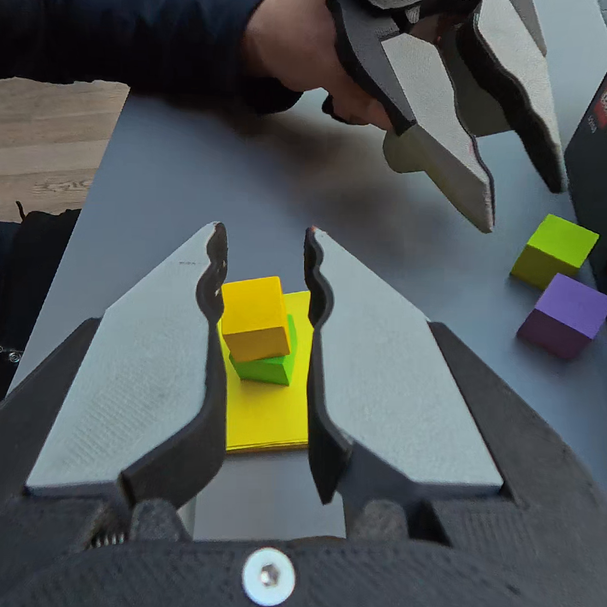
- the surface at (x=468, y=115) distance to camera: 25.3 centimetres
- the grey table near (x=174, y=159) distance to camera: 31.6 centimetres
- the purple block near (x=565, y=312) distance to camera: 20.7 centimetres
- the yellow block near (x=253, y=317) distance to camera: 17.3 centimetres
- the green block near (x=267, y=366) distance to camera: 19.4 centimetres
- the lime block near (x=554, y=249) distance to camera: 22.5 centimetres
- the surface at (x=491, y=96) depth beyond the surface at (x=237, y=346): 5.4 centimetres
